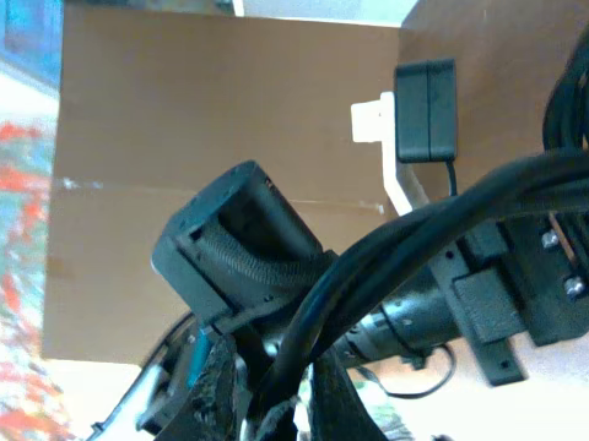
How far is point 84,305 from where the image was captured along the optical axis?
88.1 cm

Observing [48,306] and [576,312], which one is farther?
[48,306]

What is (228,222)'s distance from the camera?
0.17 m

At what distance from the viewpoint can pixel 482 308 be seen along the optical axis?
0.515 feet

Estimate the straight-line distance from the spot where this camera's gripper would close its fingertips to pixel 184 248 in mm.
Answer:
98

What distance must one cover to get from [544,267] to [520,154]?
12.90 inches

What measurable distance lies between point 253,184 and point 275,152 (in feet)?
2.46

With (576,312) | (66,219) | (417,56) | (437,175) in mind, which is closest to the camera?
(576,312)

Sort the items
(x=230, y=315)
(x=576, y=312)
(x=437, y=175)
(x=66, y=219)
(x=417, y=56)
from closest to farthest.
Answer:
1. (x=576, y=312)
2. (x=230, y=315)
3. (x=437, y=175)
4. (x=417, y=56)
5. (x=66, y=219)

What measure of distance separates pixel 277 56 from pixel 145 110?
1.069 ft

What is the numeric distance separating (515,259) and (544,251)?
0.01m

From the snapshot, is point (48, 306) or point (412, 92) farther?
point (48, 306)

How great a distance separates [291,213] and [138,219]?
779 mm

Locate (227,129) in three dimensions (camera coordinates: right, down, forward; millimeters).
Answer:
(-154, -209, 905)

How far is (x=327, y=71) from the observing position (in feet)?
2.99

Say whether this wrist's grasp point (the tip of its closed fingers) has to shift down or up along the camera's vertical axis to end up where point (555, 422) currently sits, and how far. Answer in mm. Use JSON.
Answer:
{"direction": "down", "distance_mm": 148}

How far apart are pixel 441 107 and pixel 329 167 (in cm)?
75.4

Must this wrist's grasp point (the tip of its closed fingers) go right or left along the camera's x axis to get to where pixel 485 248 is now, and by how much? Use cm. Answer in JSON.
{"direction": "right", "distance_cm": 7.9}

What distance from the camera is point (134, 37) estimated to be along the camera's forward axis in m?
0.88

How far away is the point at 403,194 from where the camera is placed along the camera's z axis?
0.18 m

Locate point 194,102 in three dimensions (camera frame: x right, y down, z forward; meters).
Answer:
(-0.229, -0.270, 0.898)

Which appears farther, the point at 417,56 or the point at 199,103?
the point at 199,103

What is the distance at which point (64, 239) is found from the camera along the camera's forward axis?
0.88 metres

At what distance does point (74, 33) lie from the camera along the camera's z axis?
87.2 cm

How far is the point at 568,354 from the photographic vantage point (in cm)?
35.8

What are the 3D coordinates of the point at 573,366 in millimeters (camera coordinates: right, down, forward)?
(240, 126, 351)

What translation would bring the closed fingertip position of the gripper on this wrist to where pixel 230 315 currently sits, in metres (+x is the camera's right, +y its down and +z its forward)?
(-0.027, 0.012, 0.098)
